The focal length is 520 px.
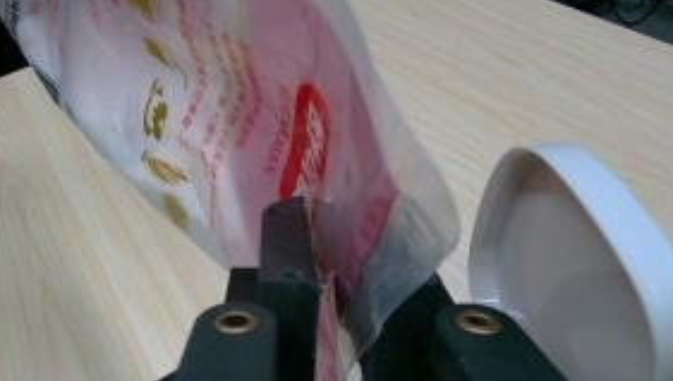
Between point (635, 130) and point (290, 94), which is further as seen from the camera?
point (635, 130)

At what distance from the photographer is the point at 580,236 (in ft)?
0.42

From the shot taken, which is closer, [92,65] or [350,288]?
[350,288]

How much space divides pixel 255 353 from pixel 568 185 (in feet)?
0.28

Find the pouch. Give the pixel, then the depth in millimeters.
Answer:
[216,101], 123 millimeters

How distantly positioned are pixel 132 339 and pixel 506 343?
276mm

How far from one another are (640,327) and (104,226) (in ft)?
1.11

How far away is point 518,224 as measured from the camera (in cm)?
15.7

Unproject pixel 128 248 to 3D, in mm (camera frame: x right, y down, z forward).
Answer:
(-144, 40, 345)

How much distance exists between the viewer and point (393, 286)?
83 millimetres

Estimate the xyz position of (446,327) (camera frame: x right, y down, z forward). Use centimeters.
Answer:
(1.5, 1.9, 7.2)

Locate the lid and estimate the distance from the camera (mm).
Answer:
[592,269], 127 mm

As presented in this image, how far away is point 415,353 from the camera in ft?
0.26

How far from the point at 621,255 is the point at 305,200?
0.06 meters

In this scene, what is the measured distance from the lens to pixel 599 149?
39.0 centimetres

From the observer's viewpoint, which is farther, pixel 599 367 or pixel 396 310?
pixel 599 367

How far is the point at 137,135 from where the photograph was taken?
0.510 feet

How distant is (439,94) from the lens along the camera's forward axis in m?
0.45

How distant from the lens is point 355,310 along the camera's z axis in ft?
0.28
